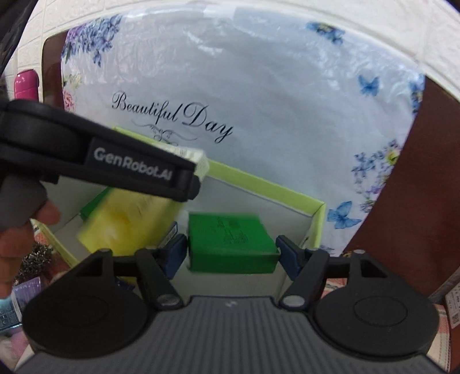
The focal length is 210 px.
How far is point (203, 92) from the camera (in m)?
0.187
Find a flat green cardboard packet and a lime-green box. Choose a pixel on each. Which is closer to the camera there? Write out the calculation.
Flat green cardboard packet: pixel (230, 242), depth ~ 12.1 cm
Lime-green box: pixel (264, 187), depth ~ 20.7 cm
Comparison: 12.1 < 20.7
Answer: flat green cardboard packet
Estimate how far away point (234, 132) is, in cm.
19.7
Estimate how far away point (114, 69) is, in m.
0.208
